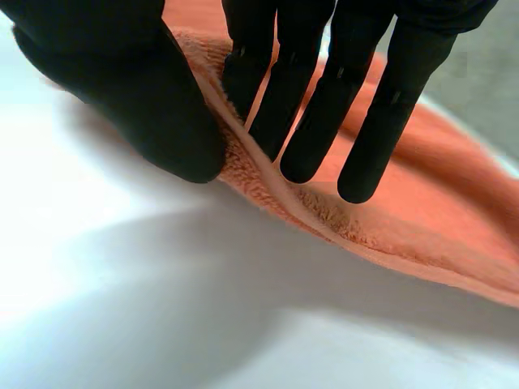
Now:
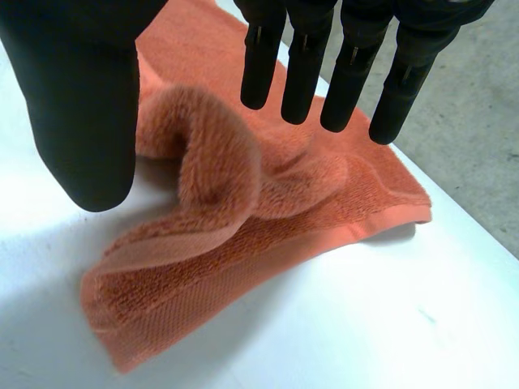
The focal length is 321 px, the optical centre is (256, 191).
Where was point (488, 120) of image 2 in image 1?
out of view
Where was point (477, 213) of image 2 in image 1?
out of view
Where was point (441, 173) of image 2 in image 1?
out of view
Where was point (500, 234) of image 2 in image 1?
out of view
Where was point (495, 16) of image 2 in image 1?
out of view
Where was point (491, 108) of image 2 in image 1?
out of view
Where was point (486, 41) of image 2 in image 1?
out of view
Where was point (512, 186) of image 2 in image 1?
out of view
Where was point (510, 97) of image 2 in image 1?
out of view
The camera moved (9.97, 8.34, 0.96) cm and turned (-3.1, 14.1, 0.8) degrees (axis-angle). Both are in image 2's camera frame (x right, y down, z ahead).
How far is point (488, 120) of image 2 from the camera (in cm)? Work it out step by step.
Match in image 1: out of view, so can't triangulate
Estimated depth ~ 46.3 cm
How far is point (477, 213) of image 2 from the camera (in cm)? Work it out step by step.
Match in image 1: out of view, so can't triangulate
Estimated depth ~ 48.9 cm
